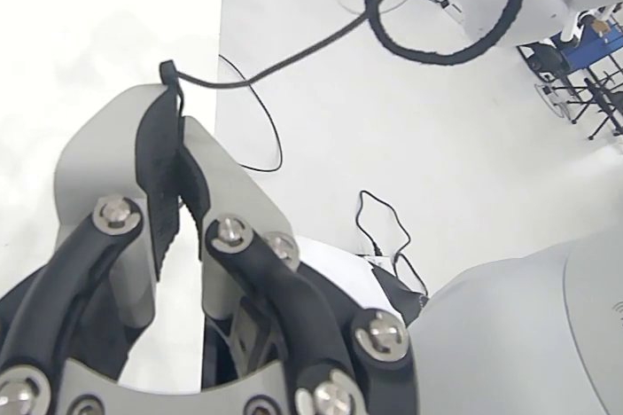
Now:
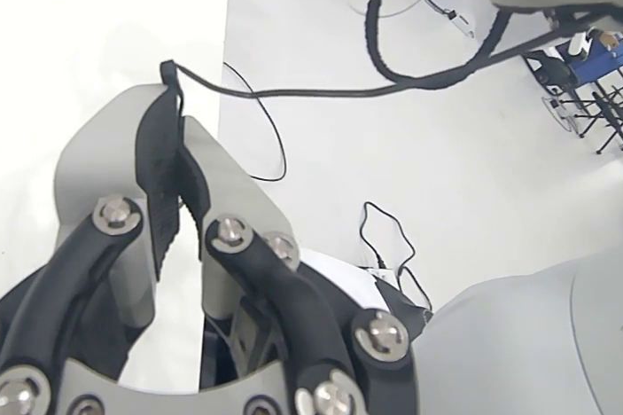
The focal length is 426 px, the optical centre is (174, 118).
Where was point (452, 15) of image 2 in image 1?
[445, 4]
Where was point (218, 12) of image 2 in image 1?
[213, 4]
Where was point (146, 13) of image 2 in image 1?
[142, 6]
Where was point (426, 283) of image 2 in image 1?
[422, 269]
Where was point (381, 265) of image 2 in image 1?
[377, 252]
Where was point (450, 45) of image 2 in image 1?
[446, 32]
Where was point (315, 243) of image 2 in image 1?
[312, 231]
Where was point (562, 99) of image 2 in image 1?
[554, 86]
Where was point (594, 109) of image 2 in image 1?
[586, 95]
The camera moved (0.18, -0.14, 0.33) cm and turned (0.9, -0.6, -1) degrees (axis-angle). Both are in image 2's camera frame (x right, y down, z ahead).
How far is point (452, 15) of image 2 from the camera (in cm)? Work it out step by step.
Match in image 1: (445, 4)
Lens distortion: small
Without the rotation = (445, 4) rotated by (-0.9, 0.6, 1) degrees = (452, 15)
Disparity in x = 452 - 452 = 0 px, too small to triangulate
Depth: about 352.0 cm
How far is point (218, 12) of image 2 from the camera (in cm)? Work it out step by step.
Match in image 1: (213, 4)
Lens distortion: small
Without the rotation = (213, 4) rotated by (-0.9, 0.6, 1) degrees = (219, 12)
Disparity in x = 219 - 218 = 1 px, too small to triangulate
Depth: about 53.0 cm
